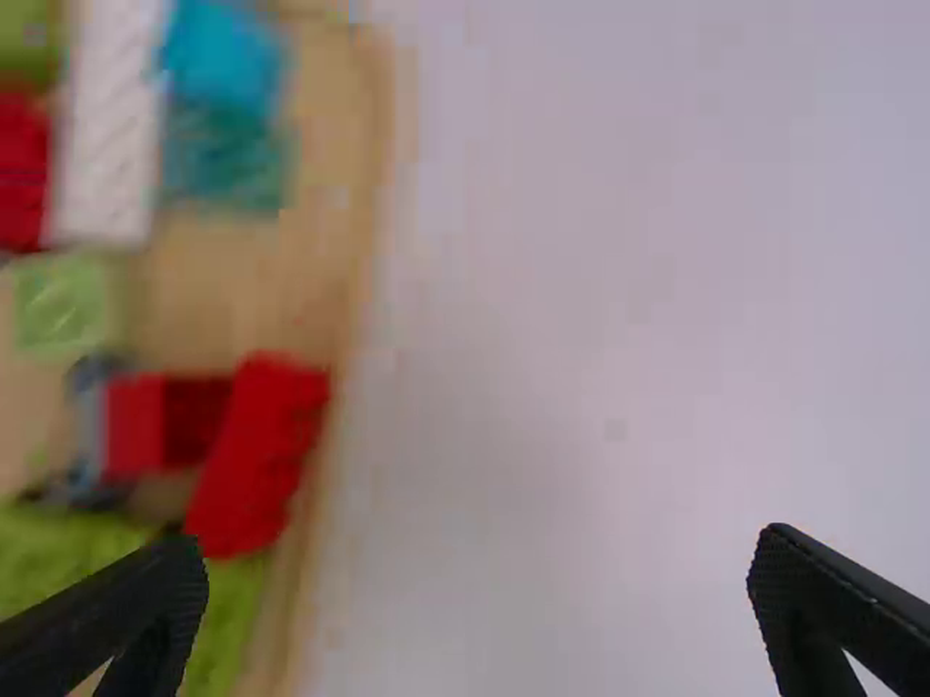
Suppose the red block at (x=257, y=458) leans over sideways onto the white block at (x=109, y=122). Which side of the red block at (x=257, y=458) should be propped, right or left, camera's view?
left
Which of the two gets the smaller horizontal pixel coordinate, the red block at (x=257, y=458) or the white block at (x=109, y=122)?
the white block
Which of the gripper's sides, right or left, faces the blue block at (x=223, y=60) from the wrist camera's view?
left
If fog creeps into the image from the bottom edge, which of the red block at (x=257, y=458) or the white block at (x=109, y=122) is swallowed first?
the red block
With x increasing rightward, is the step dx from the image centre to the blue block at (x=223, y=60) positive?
no
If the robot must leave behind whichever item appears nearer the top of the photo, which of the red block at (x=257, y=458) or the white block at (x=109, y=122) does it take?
the red block
